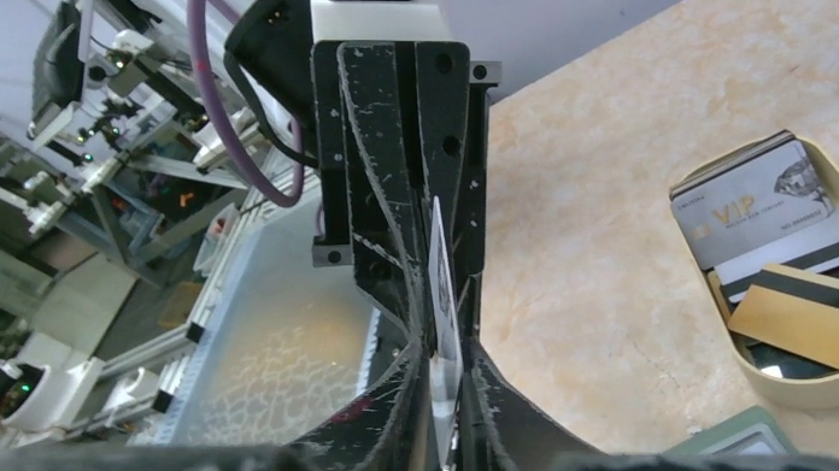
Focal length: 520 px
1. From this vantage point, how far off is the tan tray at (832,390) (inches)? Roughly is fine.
around 10 in
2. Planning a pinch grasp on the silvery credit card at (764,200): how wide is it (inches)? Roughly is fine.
around 2 in
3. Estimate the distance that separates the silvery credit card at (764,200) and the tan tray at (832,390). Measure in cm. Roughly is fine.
around 14 cm
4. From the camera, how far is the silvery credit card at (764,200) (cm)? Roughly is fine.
around 35 cm
